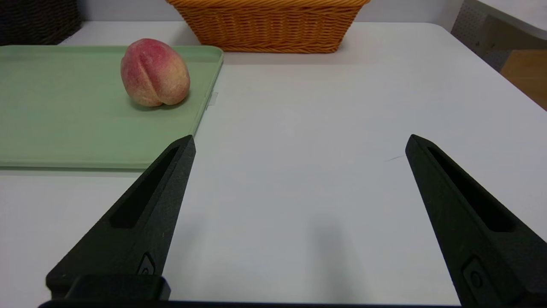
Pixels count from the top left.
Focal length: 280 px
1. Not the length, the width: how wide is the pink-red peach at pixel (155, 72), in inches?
About 2.8in across.
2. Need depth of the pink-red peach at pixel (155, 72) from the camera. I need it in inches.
The pink-red peach at pixel (155, 72) sits about 11.4in away.
